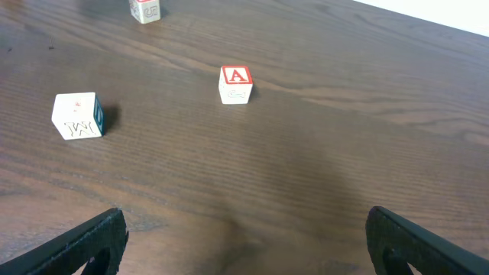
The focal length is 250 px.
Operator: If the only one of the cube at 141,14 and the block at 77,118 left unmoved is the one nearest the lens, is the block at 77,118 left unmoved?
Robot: yes
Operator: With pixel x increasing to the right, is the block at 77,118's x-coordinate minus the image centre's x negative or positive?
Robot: negative
